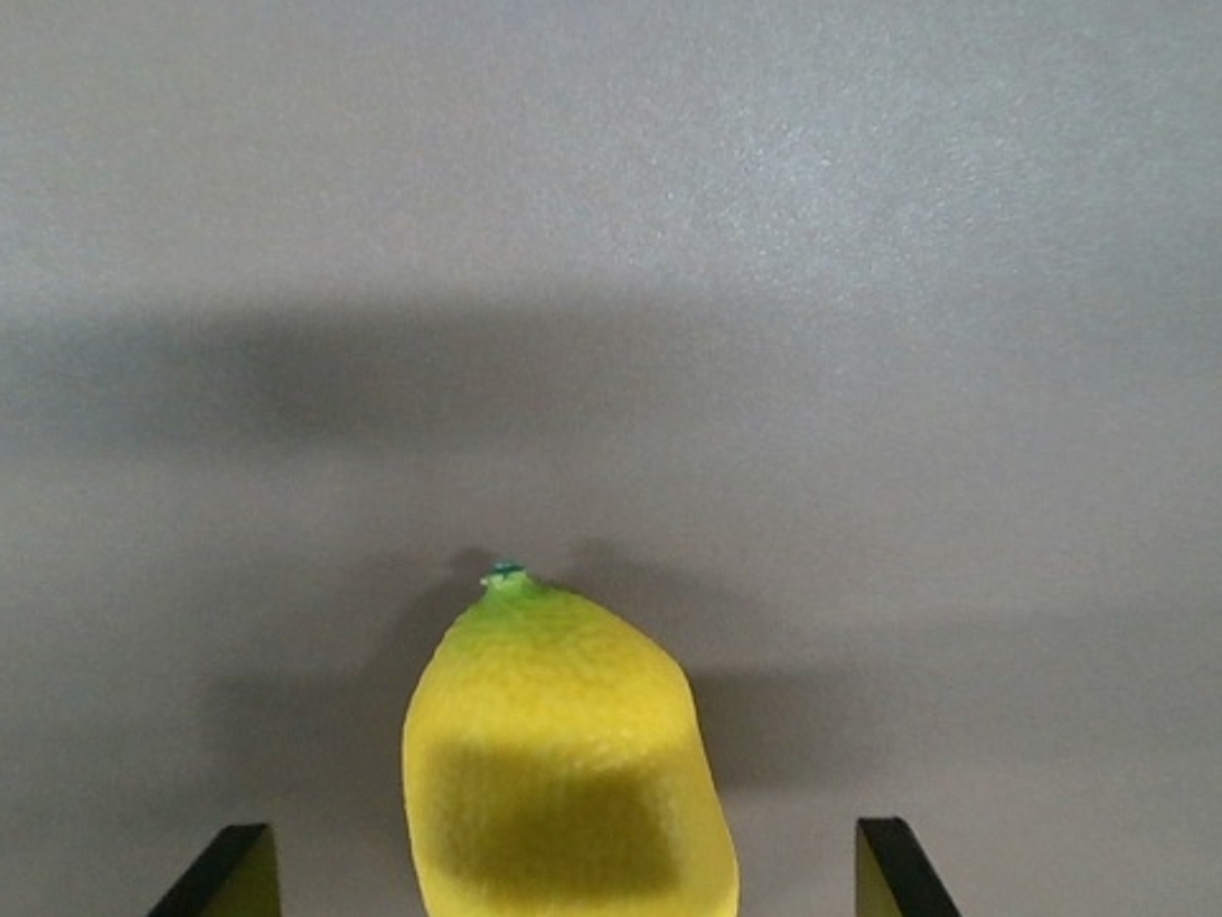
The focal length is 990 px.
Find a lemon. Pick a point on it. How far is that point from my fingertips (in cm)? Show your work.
Where the fingertips would meet: pixel (568, 834), depth ≈ 16.4 cm
Lemon: pixel (572, 852), depth ≈ 16.5 cm
Ahead = object depth - fingertip depth = 16.5 - 16.4 = 0.1 cm
Right of the fingertips ≈ 0.1 cm
Down from the fingertips ≈ 0.4 cm
Straight-line distance = √(ahead² + right² + down²) = √(0.1² + 0.1² + 0.4²) = 0.4 cm
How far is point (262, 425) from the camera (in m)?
0.20
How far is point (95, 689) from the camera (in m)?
0.21
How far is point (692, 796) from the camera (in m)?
0.17
